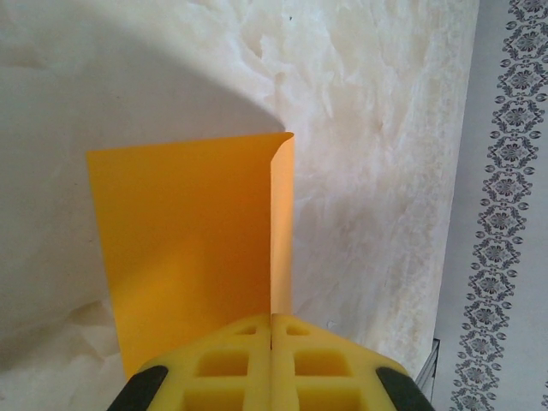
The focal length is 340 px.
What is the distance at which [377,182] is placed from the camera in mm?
272

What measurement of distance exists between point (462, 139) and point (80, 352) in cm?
67.6

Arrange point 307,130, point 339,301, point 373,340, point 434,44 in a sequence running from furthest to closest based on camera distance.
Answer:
point 434,44 → point 373,340 → point 339,301 → point 307,130

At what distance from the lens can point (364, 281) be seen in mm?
280

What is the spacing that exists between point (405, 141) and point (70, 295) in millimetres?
304

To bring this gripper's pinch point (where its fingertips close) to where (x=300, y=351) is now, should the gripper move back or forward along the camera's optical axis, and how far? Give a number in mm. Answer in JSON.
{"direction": "back", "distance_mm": 22}

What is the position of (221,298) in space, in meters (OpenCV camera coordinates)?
(-0.018, 0.034, 0.127)

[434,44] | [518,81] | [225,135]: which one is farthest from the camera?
[518,81]

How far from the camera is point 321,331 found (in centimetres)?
8.1

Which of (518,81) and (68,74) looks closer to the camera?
(68,74)

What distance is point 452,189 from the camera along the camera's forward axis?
55.5 cm

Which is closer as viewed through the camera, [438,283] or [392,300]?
[392,300]

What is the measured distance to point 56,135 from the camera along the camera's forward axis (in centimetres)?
8.6

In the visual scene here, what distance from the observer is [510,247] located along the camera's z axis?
580 mm

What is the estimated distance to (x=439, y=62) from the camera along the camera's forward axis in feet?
1.253

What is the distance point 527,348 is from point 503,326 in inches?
1.80

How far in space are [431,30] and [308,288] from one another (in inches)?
12.00

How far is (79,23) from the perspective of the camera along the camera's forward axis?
86 millimetres

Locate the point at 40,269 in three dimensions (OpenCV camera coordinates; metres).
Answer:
(-0.059, 0.016, 0.087)

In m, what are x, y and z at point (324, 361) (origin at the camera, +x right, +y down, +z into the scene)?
(0.012, 0.033, 0.073)

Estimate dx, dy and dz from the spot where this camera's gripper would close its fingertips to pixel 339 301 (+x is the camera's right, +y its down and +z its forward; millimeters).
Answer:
(51, 34, 150)

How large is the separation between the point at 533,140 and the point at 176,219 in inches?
25.65

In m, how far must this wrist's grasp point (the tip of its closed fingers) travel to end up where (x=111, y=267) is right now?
0.052

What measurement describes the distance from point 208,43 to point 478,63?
638mm

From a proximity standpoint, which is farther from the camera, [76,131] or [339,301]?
[339,301]

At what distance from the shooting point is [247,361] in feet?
0.236

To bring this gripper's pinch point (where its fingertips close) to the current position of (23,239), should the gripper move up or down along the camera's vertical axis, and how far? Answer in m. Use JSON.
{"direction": "up", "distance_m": 0.027}
